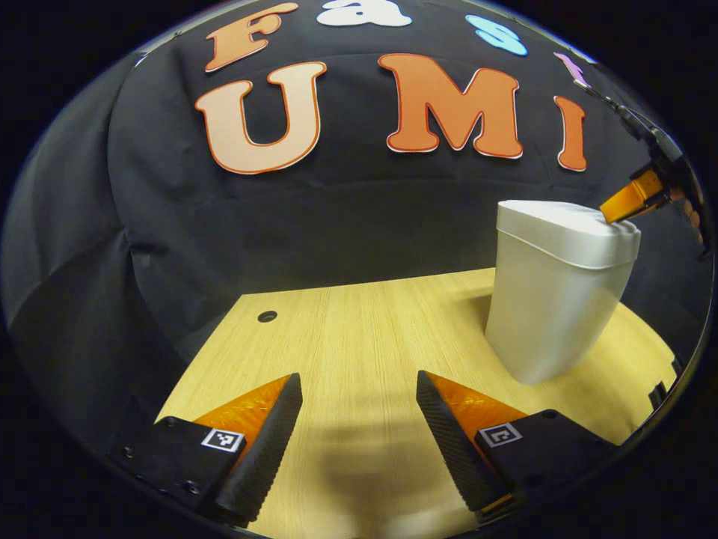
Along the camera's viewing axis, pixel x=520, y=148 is 38.7 cm out.
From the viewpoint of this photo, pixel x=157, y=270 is 47.7 cm away.
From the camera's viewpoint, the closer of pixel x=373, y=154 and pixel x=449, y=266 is pixel x=373, y=154.
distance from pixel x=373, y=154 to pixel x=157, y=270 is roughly 63.0 cm
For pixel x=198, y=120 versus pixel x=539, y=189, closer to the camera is pixel x=198, y=120.
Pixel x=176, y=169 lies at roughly 39.8 cm from the camera.
